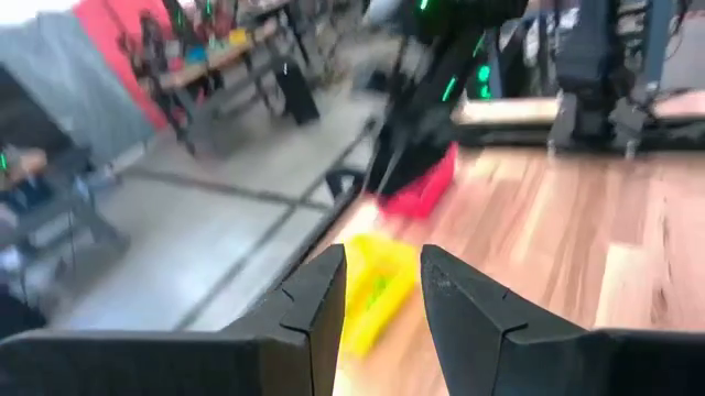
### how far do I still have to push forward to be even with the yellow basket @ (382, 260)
357 mm

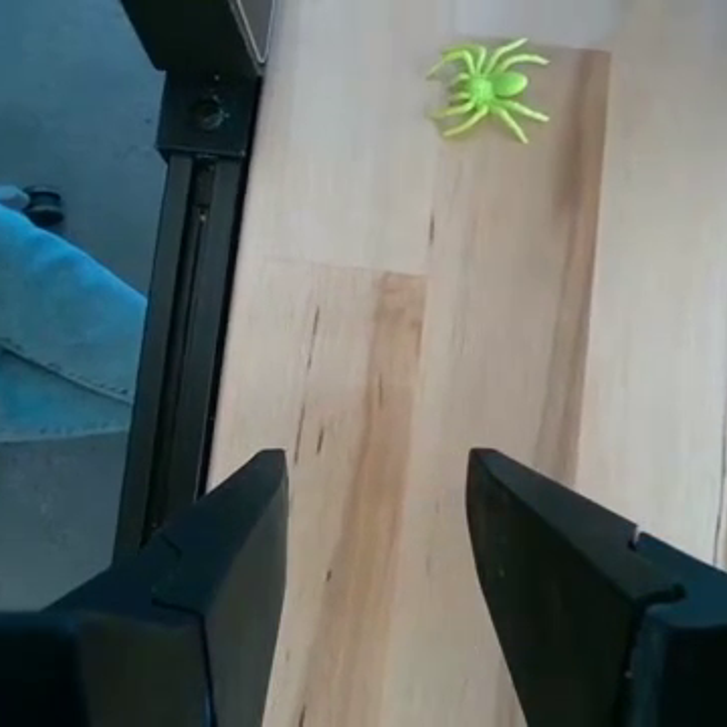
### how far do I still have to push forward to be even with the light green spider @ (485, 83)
97 mm

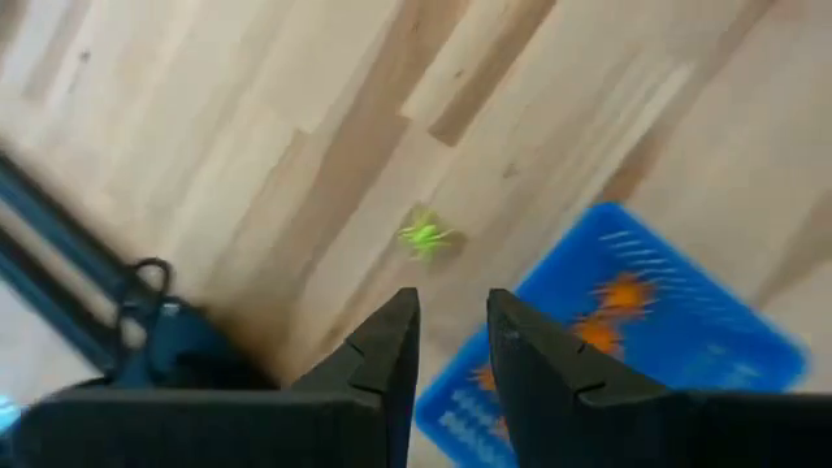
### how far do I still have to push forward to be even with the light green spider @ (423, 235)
165 mm

